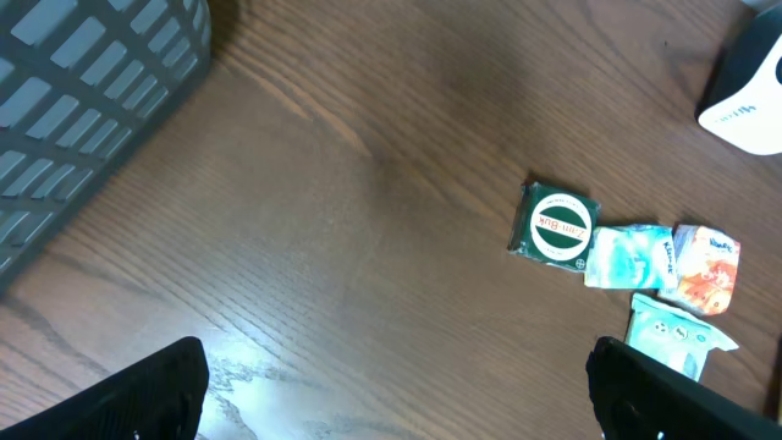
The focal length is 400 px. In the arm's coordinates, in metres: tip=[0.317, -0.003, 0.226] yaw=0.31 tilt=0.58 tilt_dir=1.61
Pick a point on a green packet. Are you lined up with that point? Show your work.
Green packet: at (555, 220)
Where the gripper would land: (342, 290)
Offset right in the image ≈ 0.174 m
Offset up in the image ≈ 0.060 m
Image right, in the arm's axes = (cos(yaw), sin(yaw)) = (cos(0.31), sin(0.31)) = (0.952, 0.305)
Image up, in the arm's axes = (-sin(yaw), cos(yaw)) = (-0.305, 0.952)
Move = offset right × image right + offset up × image up = 0.174 × (0.952, 0.305) + 0.060 × (-0.305, 0.952) = (0.147, 0.110) m
Target = tip + move = (0.317, -0.003) + (0.147, 0.110) = (0.464, 0.107) m
Distance to move = √(0.147² + 0.110²) = 0.184 m
Lined up (within 0.02 m)? 0.184 ≥ 0.02, so no
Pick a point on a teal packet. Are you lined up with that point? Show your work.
Teal packet: at (631, 262)
Where the gripper would land: (342, 290)
Offset right in the image ≈ 0.239 m
Offset up in the image ≈ 0.025 m
Image right, in the arm's axes = (cos(yaw), sin(yaw)) = (cos(0.31), sin(0.31)) = (0.952, 0.305)
Image up, in the arm's axes = (-sin(yaw), cos(yaw)) = (-0.305, 0.952)
Move = offset right × image right + offset up × image up = 0.239 × (0.952, 0.305) + 0.025 × (-0.305, 0.952) = (0.220, 0.097) m
Target = tip + move = (0.317, -0.003) + (0.220, 0.097) = (0.537, 0.094) m
Distance to move = √(0.220² + 0.097²) = 0.240 m
Lined up (within 0.02 m)? 0.240 ≥ 0.02, so no
